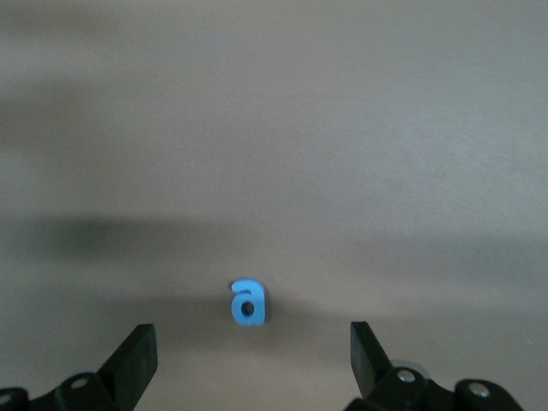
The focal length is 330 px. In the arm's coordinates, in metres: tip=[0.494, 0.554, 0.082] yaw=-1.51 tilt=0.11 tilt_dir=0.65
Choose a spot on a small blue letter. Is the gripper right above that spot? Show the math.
Small blue letter: at (250, 301)
Going straight down, the gripper lands at: (267, 284)
Error right in the image ≈ -0.013 m
Error up in the image ≈ -0.011 m
Image right, in the arm's axes = (cos(yaw), sin(yaw)) = (cos(-1.51), sin(-1.51)) = (0.061, -0.998)
Image up, in the arm's axes = (-sin(yaw), cos(yaw)) = (0.998, 0.061)
Move = error right * image right + error up * image up = -0.013 * (0.061, -0.998) + (-0.011) * (0.998, 0.061) = (-0.012, 0.012) m
Target = tip + move = (0.494, 0.554) + (-0.012, 0.012) = (0.482, 0.566) m
Length of the move = sqrt((-0.012)^2 + 0.012^2) = 0.017 m
Lined up (within 0.02 m)? 0.017 < 0.02, so yes
